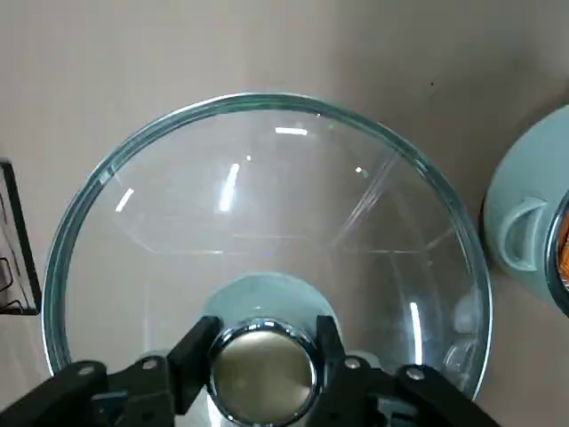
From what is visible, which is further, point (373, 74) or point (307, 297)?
point (373, 74)

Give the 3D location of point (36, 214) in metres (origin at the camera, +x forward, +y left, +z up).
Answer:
(0.468, 0.342, 0.005)

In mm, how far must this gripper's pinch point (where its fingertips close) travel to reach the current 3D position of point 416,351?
102

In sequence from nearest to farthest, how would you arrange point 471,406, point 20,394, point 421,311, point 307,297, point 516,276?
point 471,406, point 307,297, point 421,311, point 516,276, point 20,394

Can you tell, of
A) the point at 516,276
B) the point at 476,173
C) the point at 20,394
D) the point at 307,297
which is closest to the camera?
the point at 307,297

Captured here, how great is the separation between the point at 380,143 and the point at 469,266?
83 millimetres

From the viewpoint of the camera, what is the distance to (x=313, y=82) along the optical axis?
0.402m

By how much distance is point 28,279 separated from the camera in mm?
501

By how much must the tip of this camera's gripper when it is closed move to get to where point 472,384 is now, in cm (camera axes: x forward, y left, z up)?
(1.9, -10.4, -3.4)

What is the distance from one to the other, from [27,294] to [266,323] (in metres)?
0.542

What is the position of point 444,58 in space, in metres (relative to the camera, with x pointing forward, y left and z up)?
(0.388, -0.179, 0.182)

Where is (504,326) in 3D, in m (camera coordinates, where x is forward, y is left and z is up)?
(0.497, -0.318, -0.158)

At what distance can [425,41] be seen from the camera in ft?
1.259

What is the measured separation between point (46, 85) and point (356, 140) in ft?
1.343

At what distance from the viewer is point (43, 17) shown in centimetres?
39.0

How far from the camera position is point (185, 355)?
115 millimetres

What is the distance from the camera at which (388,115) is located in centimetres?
41.1

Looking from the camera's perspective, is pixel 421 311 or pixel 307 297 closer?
pixel 307 297

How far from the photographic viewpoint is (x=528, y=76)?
391 millimetres

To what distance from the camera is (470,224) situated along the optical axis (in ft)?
0.600

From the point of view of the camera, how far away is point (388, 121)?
0.413m

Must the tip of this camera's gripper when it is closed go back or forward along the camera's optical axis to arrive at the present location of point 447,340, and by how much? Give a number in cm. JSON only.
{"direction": "forward", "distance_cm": 3.5}

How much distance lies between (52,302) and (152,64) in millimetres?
314

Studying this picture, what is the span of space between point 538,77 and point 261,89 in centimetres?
31.7

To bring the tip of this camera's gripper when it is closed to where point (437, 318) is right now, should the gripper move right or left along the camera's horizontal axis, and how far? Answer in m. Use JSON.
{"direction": "right", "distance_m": 0.096}

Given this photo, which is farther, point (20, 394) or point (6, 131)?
point (20, 394)

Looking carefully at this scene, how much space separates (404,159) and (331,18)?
10.48 inches
